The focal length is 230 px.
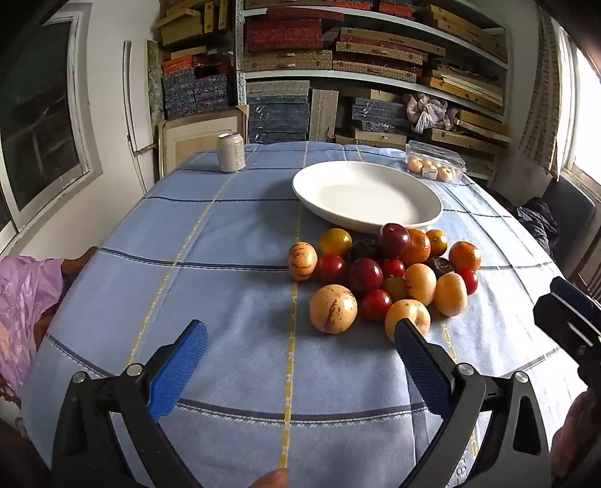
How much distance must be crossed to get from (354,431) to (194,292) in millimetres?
208

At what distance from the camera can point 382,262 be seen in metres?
0.25

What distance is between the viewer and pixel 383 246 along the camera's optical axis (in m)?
0.24

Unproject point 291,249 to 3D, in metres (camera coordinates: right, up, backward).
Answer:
(-0.010, 0.006, -0.239)

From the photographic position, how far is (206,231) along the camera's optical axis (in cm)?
32.2

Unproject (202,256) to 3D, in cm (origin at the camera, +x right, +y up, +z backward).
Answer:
(-12.8, -0.1, -27.9)

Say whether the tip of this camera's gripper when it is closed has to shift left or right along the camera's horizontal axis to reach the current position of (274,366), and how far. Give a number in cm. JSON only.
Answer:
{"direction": "left", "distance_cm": 2.3}

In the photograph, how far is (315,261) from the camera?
0.24 m

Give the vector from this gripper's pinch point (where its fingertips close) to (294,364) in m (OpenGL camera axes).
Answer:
(-0.006, -0.056, -0.048)

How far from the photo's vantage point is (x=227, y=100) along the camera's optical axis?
3.976 feet

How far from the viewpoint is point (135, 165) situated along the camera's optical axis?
1.14 meters

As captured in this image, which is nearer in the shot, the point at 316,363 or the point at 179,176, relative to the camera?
the point at 316,363

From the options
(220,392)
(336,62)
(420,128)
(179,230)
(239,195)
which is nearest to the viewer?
(220,392)

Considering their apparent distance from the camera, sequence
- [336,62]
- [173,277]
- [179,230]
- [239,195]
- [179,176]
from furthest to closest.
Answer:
[336,62], [179,176], [239,195], [179,230], [173,277]

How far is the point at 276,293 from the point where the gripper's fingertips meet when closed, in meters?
0.11

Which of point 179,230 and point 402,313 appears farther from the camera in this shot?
point 179,230

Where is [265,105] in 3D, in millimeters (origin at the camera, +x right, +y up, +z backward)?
(-230, 940, -1214)

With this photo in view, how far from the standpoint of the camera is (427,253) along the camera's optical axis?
0.25 meters

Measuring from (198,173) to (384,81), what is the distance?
1.26 m

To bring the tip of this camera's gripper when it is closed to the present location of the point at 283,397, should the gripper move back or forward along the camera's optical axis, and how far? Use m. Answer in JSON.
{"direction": "forward", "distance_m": 0.025}

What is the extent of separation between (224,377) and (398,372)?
147 mm

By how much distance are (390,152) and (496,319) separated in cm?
62.0

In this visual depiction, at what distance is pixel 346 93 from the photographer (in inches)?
47.76

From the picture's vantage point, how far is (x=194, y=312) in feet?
0.70

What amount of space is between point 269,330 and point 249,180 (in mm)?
351

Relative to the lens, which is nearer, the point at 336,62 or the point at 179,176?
the point at 179,176

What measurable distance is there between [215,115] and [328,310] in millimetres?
1478
